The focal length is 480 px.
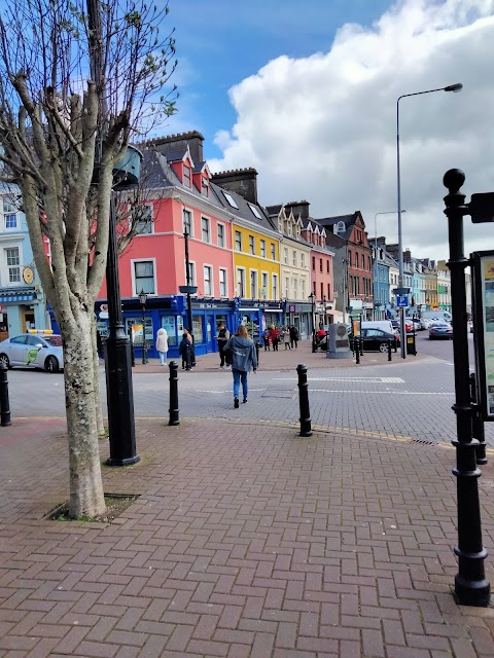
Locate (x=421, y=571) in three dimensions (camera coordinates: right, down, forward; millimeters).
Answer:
(1154, 1604, 3162)

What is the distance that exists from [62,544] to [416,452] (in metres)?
4.21

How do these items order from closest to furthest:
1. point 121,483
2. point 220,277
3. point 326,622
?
point 326,622 < point 121,483 < point 220,277

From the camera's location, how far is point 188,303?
68.9ft

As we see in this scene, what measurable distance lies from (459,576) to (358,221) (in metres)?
62.8

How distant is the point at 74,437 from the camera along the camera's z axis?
4.14 meters

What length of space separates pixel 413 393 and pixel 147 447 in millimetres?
7494

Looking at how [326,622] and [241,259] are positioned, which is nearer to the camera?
[326,622]

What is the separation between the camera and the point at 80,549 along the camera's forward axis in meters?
3.62

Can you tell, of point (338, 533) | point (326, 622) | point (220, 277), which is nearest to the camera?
point (326, 622)

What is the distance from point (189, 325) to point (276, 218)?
73.6 ft

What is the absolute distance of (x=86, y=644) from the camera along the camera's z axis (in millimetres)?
2555

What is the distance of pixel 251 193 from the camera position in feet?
130

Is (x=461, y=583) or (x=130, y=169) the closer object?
(x=461, y=583)

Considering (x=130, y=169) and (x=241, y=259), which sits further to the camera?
(x=241, y=259)

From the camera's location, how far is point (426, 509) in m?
4.16

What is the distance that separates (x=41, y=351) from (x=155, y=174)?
11.5m

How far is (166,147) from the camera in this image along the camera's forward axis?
29.3 meters

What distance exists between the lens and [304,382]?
6.92 meters

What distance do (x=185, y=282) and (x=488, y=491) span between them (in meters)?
22.8

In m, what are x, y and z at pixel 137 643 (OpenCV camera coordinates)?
(-0.59, 1.68, 2.55)

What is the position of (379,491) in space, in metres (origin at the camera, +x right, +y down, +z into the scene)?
(1.27, 1.57, 4.60)

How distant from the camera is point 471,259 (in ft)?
9.64
